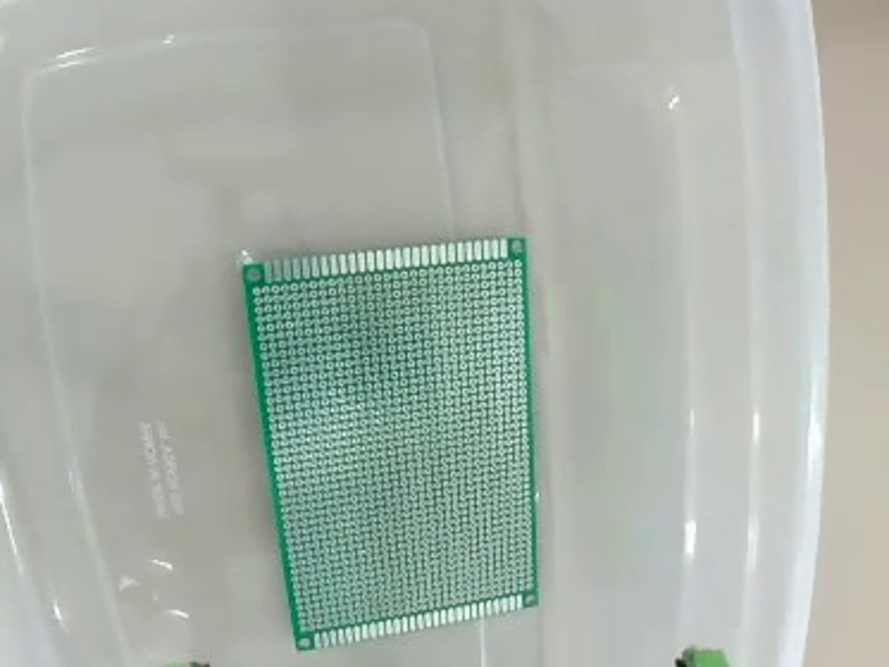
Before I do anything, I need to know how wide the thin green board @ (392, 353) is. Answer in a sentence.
For the thin green board @ (392, 353), the width is 7.8 centimetres.

